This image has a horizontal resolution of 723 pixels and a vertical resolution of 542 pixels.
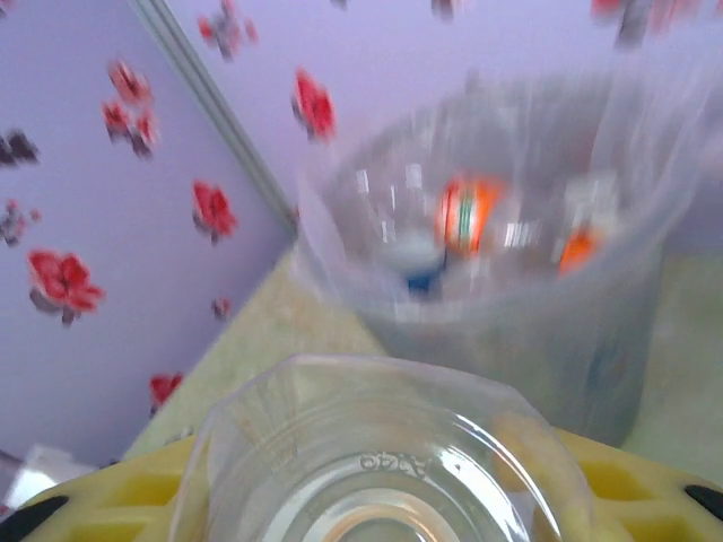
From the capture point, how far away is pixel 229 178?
2.760 ft

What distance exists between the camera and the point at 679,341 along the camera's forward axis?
452 millimetres

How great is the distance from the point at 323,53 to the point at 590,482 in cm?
65.5

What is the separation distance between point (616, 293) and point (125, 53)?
2.478ft

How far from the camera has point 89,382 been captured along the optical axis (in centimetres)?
67.8

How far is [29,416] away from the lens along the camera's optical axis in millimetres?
619

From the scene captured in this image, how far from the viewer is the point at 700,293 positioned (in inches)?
18.91

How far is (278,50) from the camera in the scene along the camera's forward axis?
650 millimetres

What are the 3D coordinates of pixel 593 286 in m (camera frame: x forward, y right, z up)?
(0.236, 0.124, -0.008)

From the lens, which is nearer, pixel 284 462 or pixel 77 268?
pixel 284 462

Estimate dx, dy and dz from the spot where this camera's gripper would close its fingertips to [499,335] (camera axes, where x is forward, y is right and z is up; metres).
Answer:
(0.172, 0.080, -0.002)

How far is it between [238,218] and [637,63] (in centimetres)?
68.4

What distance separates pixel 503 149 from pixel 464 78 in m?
0.180

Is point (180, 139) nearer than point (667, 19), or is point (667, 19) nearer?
point (667, 19)

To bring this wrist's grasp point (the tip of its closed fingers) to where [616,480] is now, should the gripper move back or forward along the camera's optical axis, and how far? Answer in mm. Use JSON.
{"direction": "back", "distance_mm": 28}

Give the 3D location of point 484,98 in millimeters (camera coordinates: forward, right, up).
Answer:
(395, 108, 156)

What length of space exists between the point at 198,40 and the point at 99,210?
318 millimetres

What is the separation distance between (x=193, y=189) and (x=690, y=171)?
2.428ft

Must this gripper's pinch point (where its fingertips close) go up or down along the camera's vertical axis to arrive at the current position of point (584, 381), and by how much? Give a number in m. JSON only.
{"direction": "down", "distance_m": 0.042}

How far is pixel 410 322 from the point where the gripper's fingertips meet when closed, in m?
0.161

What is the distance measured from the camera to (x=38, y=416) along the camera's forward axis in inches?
24.73

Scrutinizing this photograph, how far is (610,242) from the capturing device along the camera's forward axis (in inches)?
8.64

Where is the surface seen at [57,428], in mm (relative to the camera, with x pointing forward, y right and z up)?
(647, -458, -233)

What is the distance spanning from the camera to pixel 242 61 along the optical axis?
2.300ft

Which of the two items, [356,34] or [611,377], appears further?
[356,34]

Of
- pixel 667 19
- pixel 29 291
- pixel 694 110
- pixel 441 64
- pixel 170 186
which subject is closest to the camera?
pixel 694 110

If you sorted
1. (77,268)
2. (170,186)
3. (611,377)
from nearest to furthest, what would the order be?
(611,377), (77,268), (170,186)
